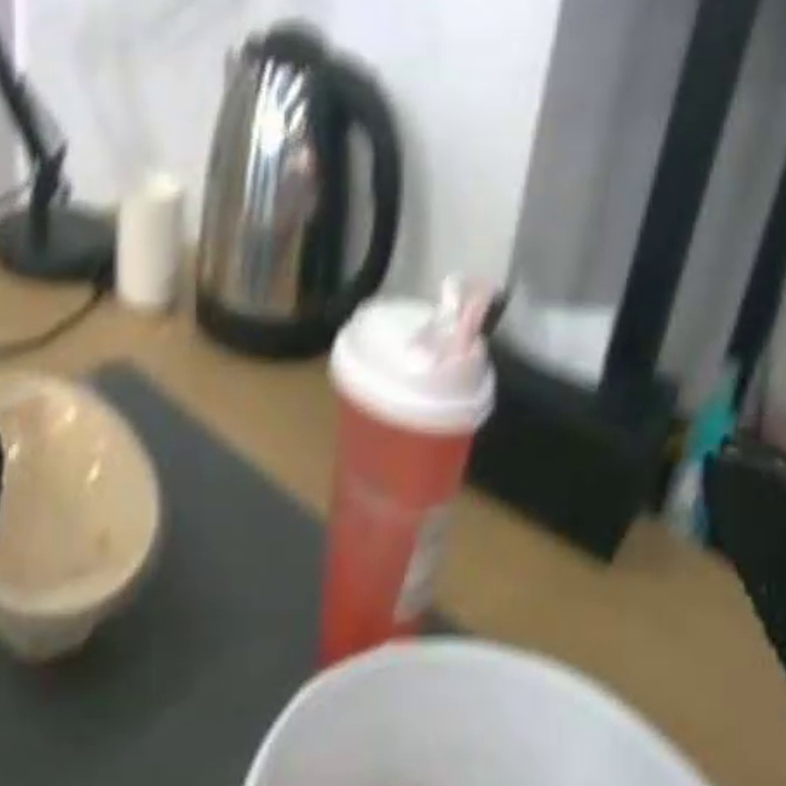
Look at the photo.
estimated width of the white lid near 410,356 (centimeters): 8.0
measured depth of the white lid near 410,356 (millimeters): 438
